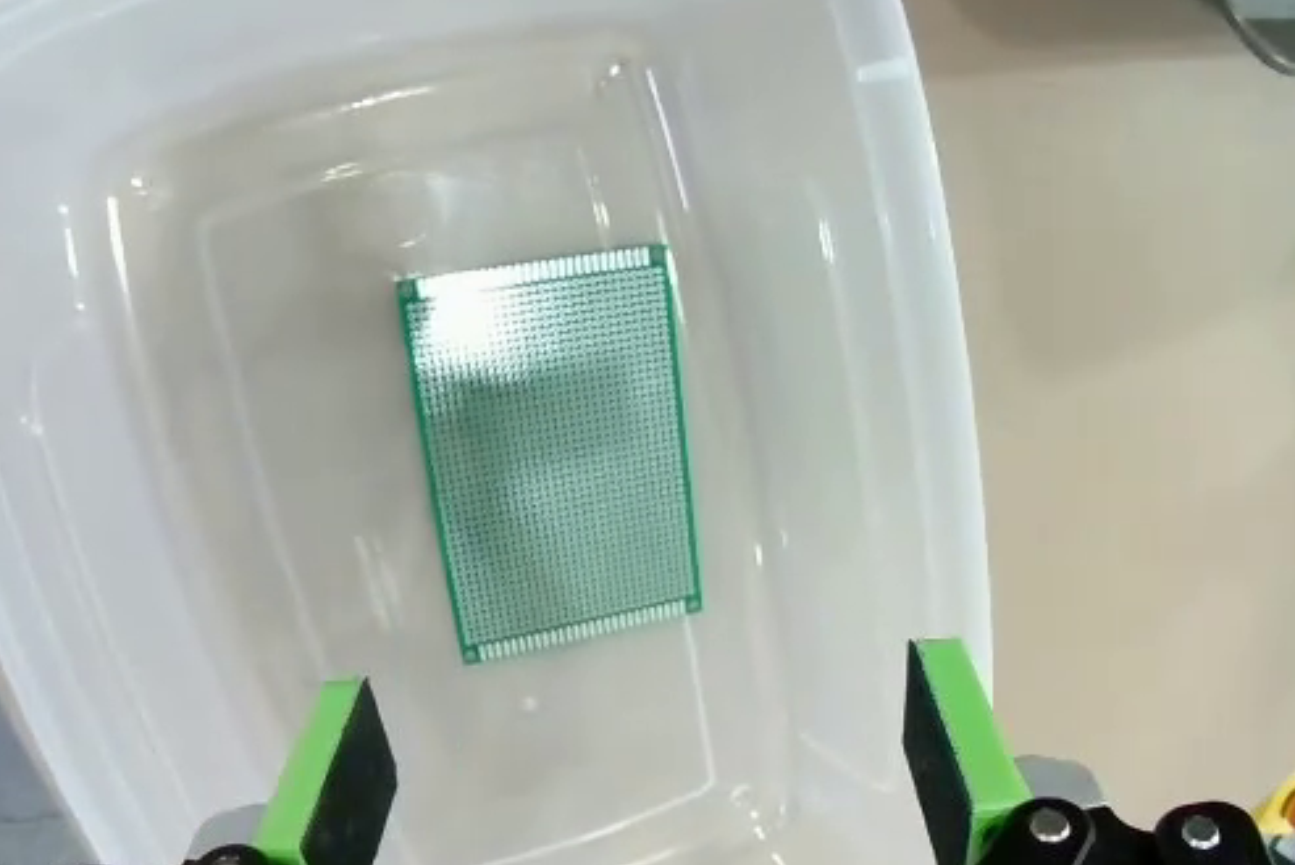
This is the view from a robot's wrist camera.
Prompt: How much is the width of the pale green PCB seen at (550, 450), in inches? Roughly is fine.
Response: about 3 inches

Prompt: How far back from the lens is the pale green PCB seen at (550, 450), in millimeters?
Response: about 291 millimeters

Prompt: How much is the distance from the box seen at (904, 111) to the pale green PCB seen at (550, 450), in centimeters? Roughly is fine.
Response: about 15 centimeters

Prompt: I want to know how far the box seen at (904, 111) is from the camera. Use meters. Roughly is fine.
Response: about 0.19 meters

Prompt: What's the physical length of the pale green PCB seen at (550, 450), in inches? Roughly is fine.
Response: about 5 inches

